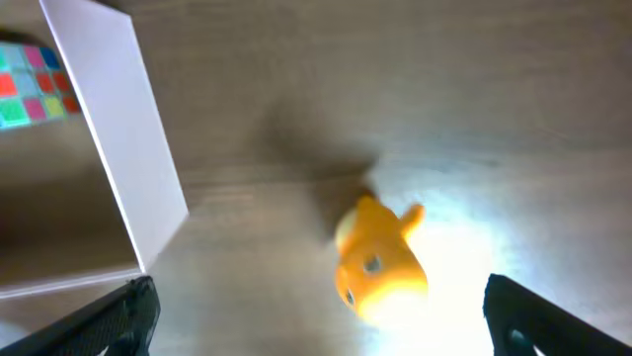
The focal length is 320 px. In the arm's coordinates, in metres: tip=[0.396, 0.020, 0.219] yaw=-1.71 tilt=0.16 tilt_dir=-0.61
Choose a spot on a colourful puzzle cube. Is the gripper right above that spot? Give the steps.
Colourful puzzle cube: pixel (38, 100)
Where the gripper would land: (296, 148)
Offset right in the image ≈ -0.200 m
Offset up in the image ≈ 0.048 m
Image right, in the arm's axes = (cos(yaw), sin(yaw)) = (cos(-1.71), sin(-1.71)) = (-0.139, -0.990)
Image up, in the arm's axes = (-sin(yaw), cos(yaw)) = (0.990, -0.139)
Move = offset right · image right + offset up · image up = -0.200 · (-0.139, -0.990) + 0.048 · (0.990, -0.139) = (0.075, 0.191) m
Target = tip + move = (0.396, 0.020) + (0.075, 0.191) = (0.471, 0.211) m
Distance to move = √(0.075² + 0.191²) = 0.205 m
Lined up (within 0.02 m)? 0.205 ≥ 0.02, so no
